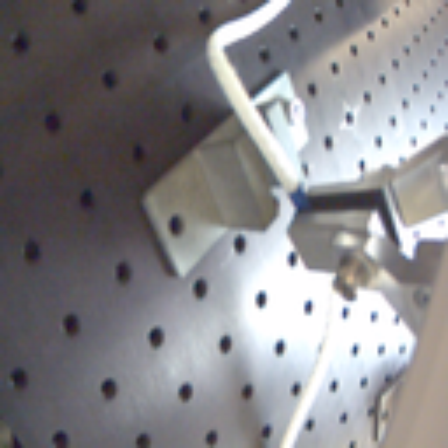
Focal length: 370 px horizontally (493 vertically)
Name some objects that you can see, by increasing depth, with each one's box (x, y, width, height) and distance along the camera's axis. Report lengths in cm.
1. metal bracket: [144, 74, 164, 202], 14.5 cm
2. metal bracket: [374, 374, 28, 70], 25.3 cm

